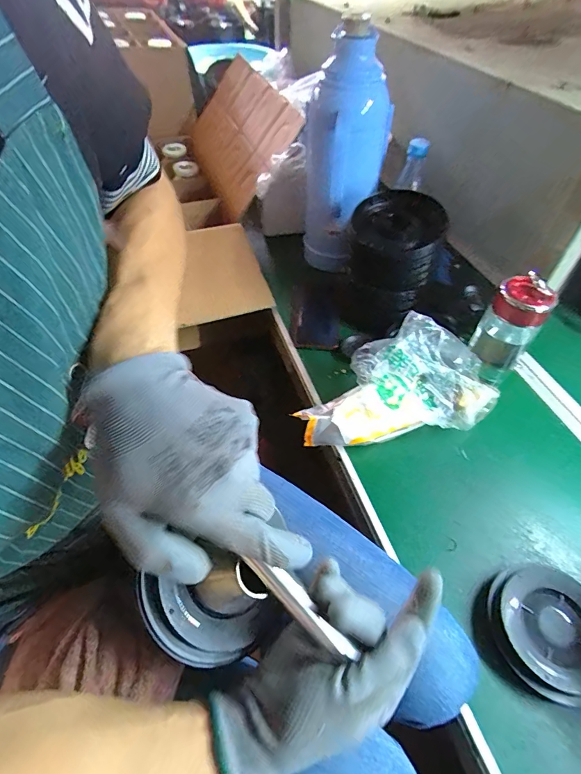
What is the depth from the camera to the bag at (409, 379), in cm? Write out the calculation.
Opposite edges: (294, 413), (487, 413)
True size across the line of sight ≈ 26.7 cm
Size in the image = 487 − 294 = 193 px
Focal length ≈ 400 px
Distance = focal length × true size ÷ size in the image = 400 × 26.7 ÷ 193 = 55.3 cm
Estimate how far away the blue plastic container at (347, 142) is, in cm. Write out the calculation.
Opposite edges: (363, 15), (328, 271)
True size across the line of sight ≈ 43.6 cm
Size in the image = √((363 − 328)² + (271 − 15)²) = 258 px
Distance = focal length × true size ÷ size in the image = 400 × 43.6 ÷ 258 = 67.6 cm
